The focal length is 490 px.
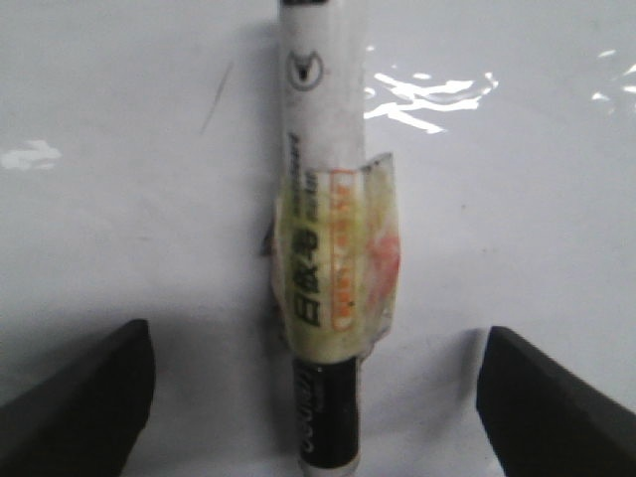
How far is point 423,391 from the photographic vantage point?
0.136 meters

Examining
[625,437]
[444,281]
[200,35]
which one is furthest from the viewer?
[444,281]

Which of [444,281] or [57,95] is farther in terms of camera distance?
[444,281]

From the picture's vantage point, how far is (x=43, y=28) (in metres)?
0.101

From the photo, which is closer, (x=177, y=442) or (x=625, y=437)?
(x=625, y=437)

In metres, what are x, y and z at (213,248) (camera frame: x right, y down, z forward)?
(-0.025, 0.007, 0.117)

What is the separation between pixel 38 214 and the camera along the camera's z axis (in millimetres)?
112

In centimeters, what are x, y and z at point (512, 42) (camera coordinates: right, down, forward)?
(4.3, -3.9, 11.0)

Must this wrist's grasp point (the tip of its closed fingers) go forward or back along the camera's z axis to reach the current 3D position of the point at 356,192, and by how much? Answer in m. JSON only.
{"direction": "back", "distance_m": 0.026}

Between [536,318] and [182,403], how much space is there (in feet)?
0.316

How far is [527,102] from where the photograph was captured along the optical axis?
114mm

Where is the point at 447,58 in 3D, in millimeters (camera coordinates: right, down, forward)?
(29, -36, 110)

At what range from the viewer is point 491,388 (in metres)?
0.109

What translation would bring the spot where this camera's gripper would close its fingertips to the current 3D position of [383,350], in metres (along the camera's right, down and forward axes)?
(0.018, 0.002, 0.014)

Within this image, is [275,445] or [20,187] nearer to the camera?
[20,187]

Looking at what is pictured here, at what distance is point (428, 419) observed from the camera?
139mm

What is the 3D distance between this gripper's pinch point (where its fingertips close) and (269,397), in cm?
2.4

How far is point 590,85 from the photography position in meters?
0.114

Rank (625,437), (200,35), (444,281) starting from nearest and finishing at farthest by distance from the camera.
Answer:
(625,437) → (200,35) → (444,281)

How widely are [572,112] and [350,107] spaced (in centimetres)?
6.2

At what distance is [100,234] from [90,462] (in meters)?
0.049

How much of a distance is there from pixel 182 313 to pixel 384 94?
0.071 m

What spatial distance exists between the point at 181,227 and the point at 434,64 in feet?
0.226

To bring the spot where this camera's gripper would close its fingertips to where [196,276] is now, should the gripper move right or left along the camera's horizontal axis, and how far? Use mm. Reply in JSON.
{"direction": "left", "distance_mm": 29}

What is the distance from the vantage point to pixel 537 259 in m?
0.127

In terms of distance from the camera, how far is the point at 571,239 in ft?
0.412

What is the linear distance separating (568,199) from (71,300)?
0.124 m
